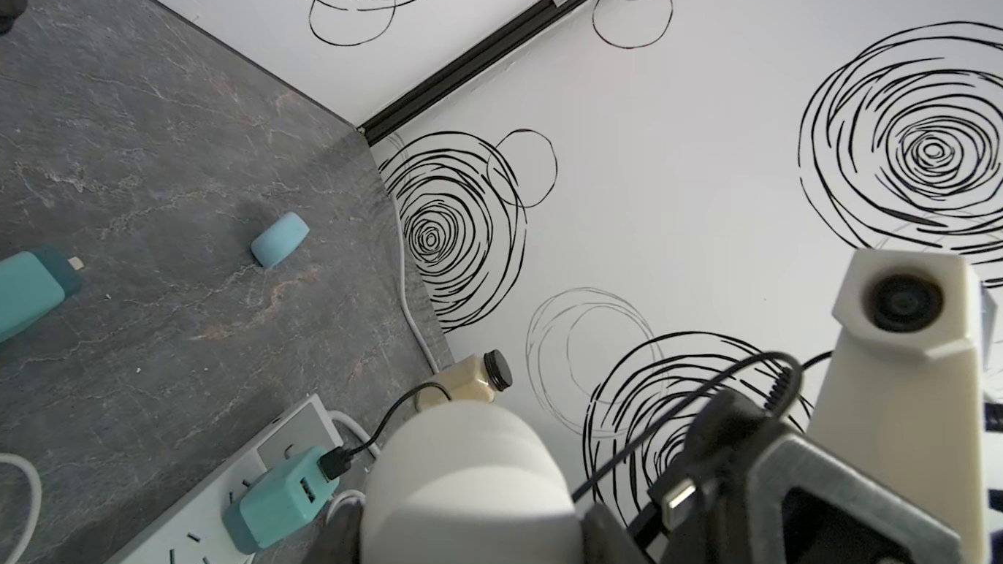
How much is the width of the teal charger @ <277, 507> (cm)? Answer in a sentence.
The span of the teal charger @ <277, 507> from edge to edge is 3.3 cm.
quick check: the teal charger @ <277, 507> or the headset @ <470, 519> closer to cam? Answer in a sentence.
In this photo, of the teal charger @ <277, 507> and the headset @ <470, 519>, the one closer to the camera is the headset.
